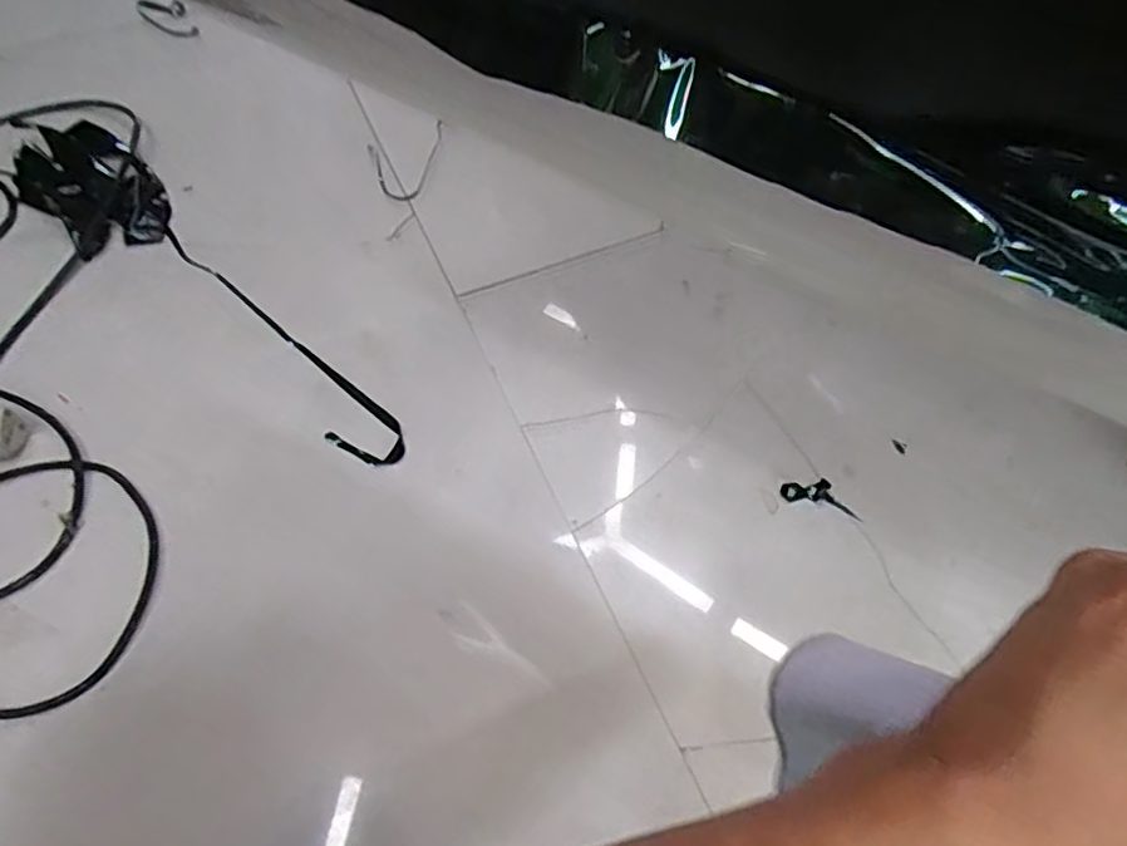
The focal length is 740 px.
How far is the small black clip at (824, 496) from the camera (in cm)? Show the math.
Endpoints: (779, 496), (857, 515)
True size ≈ 6.7 cm
Size in pixels = sqrt((857 - 779)^2 + (515 - 496)^2) = 80 px
Distance from the camera = focal length * true size / size in pixels = 740 * 6.7 / 80 = 62.0 cm
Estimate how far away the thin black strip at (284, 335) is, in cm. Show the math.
Endpoints: (166, 236), (404, 438)
True size ≈ 29.1 cm
Size in pixels = sqrt((404 - 166)^2 + (438 - 236)^2) = 312 px
Distance from the camera = focal length * true size / size in pixels = 740 * 29.1 / 312 = 69.0 cm
